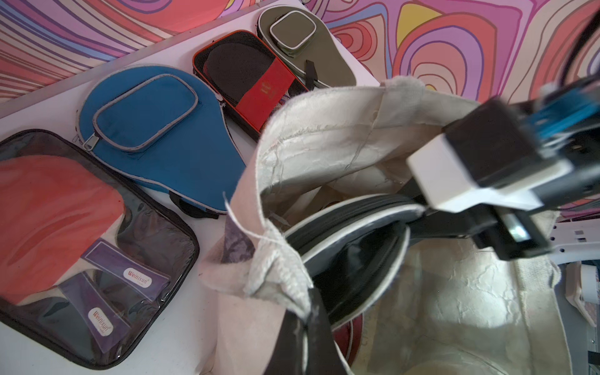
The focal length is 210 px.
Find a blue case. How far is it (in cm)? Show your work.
Position in the image: (152, 128)
Edges: (139, 183), (201, 81)
Span in pixels = sqrt((201 - 139)**2 + (183 - 81)**2) = 119 px
Actual span ~ 19.8 cm
Distance = focal length * actual span / span in pixels = 210 * 19.8 / 119 = 34.9 cm
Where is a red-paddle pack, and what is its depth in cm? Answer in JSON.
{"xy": [238, 65], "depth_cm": 43.2}
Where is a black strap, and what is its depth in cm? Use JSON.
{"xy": [190, 210], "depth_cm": 33.5}
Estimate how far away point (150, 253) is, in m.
0.288
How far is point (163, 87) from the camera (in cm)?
35.4
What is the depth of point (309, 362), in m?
0.060
